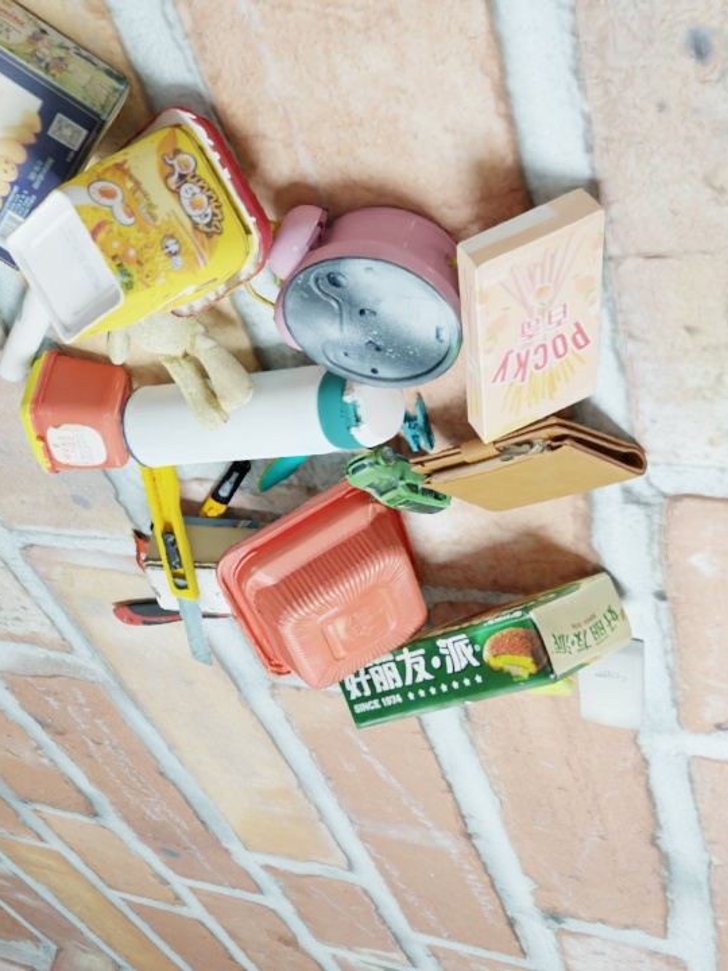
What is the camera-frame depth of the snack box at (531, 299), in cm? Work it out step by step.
Opposite edges: (581, 189), (483, 441)
Actual size parallel to the image plane: about 16.5 cm
Size in pixels = sqrt((581 - 483)^2 + (441 - 189)^2) = 270 px
Focal length: about 1240 px
Depth = focal length * actual size / size in pixels = 1240 * 16.5 / 270 = 75.8 cm
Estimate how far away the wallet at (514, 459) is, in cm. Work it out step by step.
Opposite edges: (433, 490), (630, 442)
Actual size parallel to the image plane: about 14.4 cm
Size in pixels = sqrt((630 - 433)^2 + (490 - 442)^2) = 203 px
Depth = focal length * actual size / size in pixels = 1240 * 14.4 / 203 = 88.0 cm
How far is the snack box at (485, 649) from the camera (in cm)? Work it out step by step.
Opposite edges: (347, 703), (624, 612)
Actual size parallel to the image plane: about 24.6 cm
Size in pixels = sqrt((624 - 347)^2 + (703 - 612)^2) = 292 px
Depth = focal length * actual size / size in pixels = 1240 * 24.6 / 292 = 104.5 cm
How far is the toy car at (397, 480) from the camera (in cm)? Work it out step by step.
Opposite edges: (354, 455), (442, 510)
Actual size parallel to the image plane: about 8.0 cm
Size in pixels = sqrt((442 - 354)^2 + (510 - 455)^2) = 104 px
Depth = focal length * actual size / size in pixels = 1240 * 8.0 / 104 = 95.4 cm
